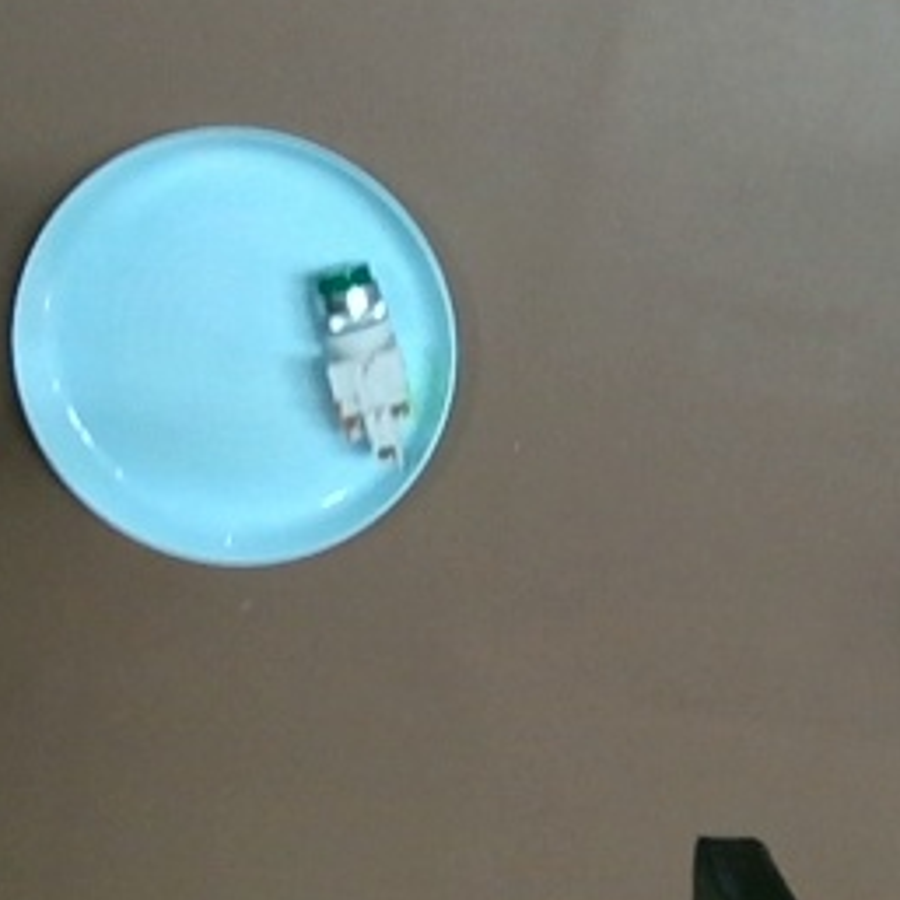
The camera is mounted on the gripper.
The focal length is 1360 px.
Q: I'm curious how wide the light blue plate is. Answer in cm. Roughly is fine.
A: 18 cm.
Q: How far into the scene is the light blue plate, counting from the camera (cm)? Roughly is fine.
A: 57 cm.
